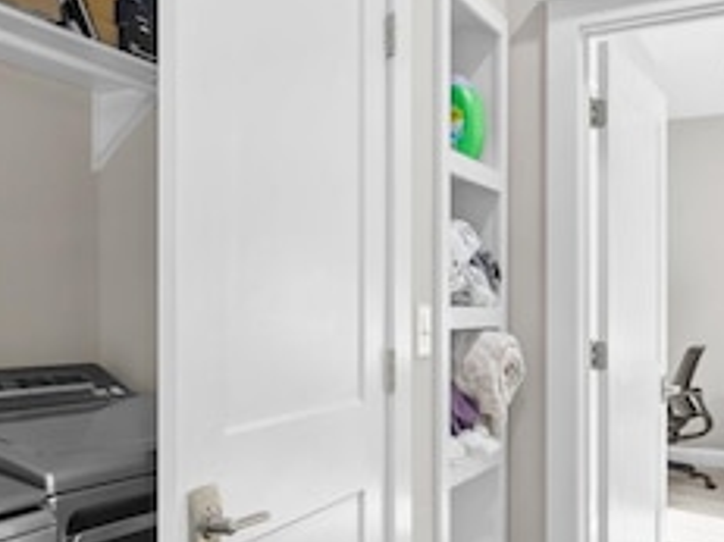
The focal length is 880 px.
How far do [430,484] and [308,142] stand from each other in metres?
0.93

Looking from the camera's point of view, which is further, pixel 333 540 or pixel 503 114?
pixel 503 114

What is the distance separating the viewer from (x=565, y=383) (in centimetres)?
251

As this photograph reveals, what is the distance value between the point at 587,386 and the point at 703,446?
487 centimetres

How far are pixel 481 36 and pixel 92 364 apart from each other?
144cm

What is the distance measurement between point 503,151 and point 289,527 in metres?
1.46

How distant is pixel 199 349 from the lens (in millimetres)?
1230

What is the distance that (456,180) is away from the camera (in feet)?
8.01

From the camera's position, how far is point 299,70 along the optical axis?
1556 millimetres

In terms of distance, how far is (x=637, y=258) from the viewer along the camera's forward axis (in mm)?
2995

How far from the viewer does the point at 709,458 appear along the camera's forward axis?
661 cm

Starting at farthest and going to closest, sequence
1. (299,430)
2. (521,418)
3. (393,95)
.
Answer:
1. (521,418)
2. (393,95)
3. (299,430)

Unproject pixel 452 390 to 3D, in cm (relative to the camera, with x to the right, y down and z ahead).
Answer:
(25, 34, 245)

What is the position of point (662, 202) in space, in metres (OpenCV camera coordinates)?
(1.12, -0.25, 3.34)

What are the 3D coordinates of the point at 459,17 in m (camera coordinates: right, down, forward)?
(0.26, -0.69, 2.48)

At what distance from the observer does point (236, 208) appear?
1342mm

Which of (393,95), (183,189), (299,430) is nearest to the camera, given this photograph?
(183,189)

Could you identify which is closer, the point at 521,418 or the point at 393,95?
the point at 393,95

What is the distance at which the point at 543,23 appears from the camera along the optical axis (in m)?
2.63

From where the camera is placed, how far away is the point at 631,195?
2.93 metres

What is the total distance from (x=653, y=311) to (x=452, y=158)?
129 cm

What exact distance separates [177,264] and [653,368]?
7.81 feet
